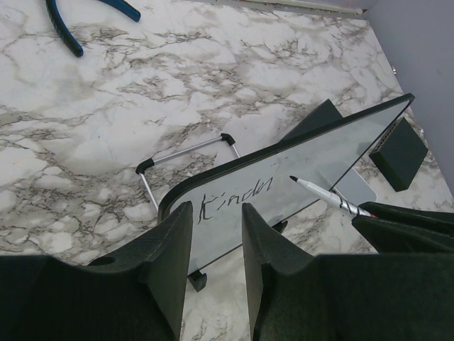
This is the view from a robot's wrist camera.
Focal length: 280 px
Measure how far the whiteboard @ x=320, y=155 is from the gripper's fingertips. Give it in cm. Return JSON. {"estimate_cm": 16.4}
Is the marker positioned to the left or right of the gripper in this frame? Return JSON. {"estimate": "right"}
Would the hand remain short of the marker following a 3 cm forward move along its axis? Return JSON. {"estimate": true}
